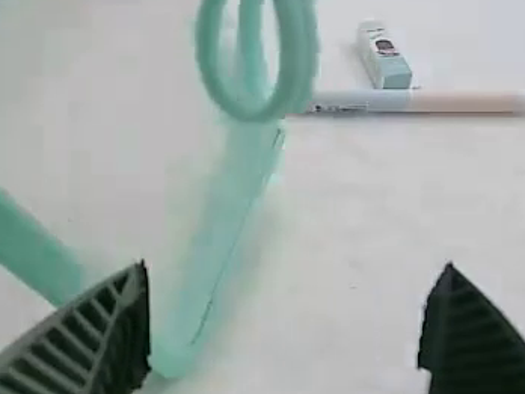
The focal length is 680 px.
A grasp on the small pale-green block located at (x=385, y=58) requires a jaw opening of about 2.2 centimeters.
The segment joining the small pale-green block located at (x=385, y=58) and the white pen located at (x=423, y=103) has a length of 3.8 centimeters.
The camera's distance to the small pale-green block located at (x=385, y=58) comes out to 39.6 centimeters.
The camera sees the white pen located at (x=423, y=103) at a depth of 37.4 centimeters.
